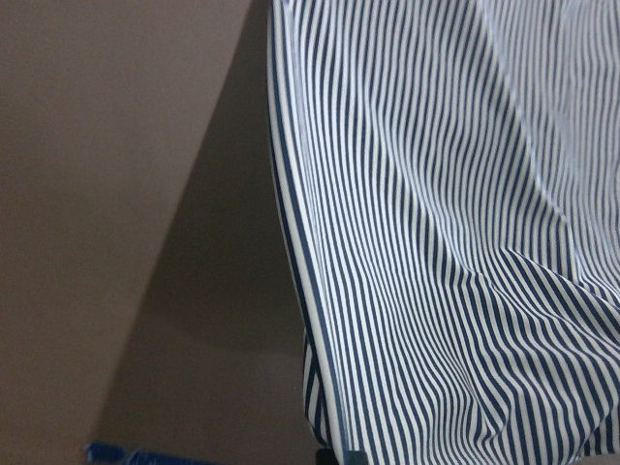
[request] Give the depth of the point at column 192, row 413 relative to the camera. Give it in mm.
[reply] 235
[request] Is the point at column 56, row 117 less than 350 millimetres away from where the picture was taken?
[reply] Yes
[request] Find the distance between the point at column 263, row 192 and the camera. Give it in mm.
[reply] 254
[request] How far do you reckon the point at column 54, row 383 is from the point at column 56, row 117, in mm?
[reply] 128
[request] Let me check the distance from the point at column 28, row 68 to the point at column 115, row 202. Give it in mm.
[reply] 76
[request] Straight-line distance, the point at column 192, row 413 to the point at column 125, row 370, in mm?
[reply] 41
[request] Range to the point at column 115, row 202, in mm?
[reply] 228
